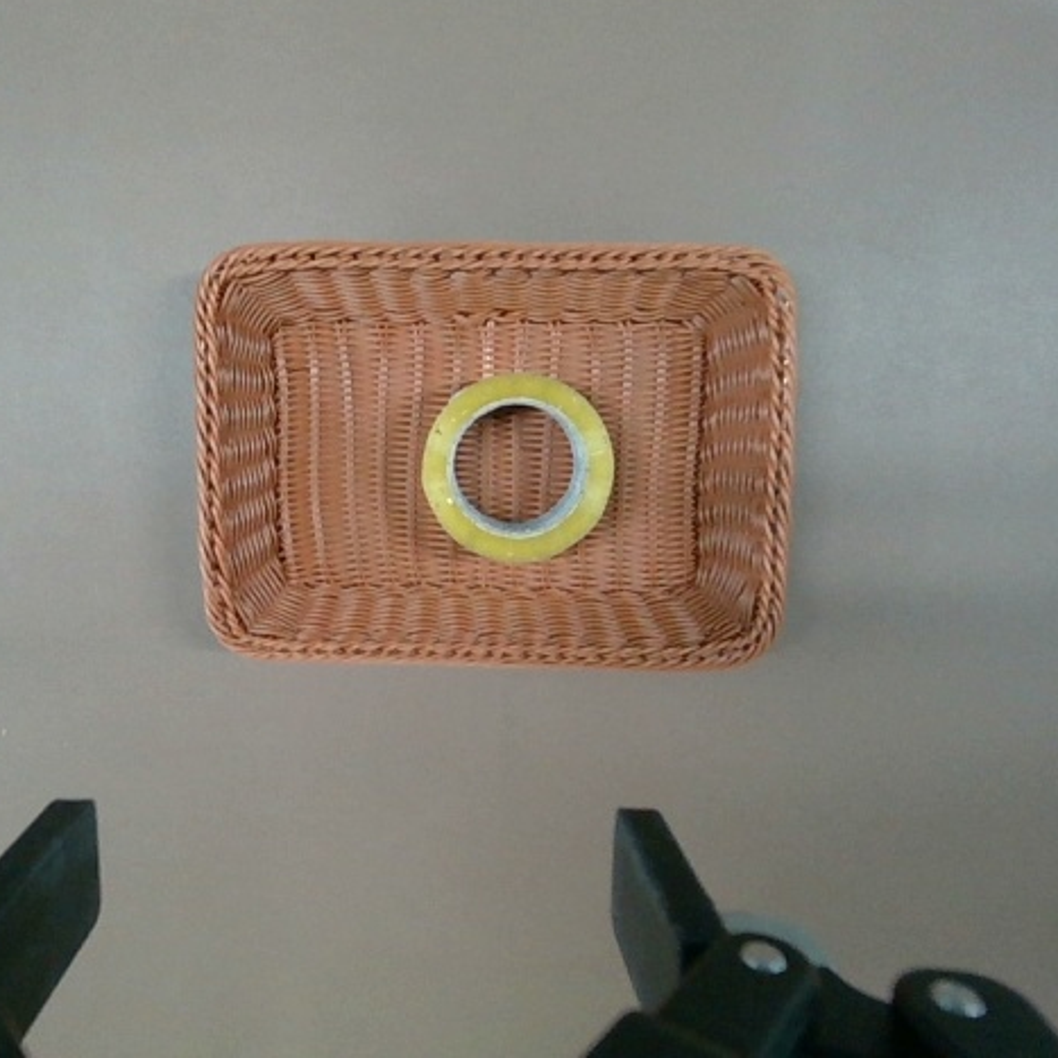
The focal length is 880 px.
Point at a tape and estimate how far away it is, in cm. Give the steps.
Pixel: (538, 538)
Opposite edges: (422, 468), (612, 468)
Apparent size = 612 - 422 = 190 px
Actual size ≈ 11.2 cm
Distance from the camera = focal length * actual size / apparent size = 880 * 11.2 / 190 = 51.9 cm
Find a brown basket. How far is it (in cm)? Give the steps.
Pixel: (338, 345)
Opposite edges: (201, 452), (790, 457)
Apparent size = sqrt((790 - 201)^2 + (457 - 452)^2) = 589 px
Actual size ≈ 34.3 cm
Distance from the camera = focal length * actual size / apparent size = 880 * 34.3 / 589 = 51.2 cm
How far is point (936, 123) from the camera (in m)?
0.537
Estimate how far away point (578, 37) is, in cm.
54.1
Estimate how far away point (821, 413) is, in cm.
56.1
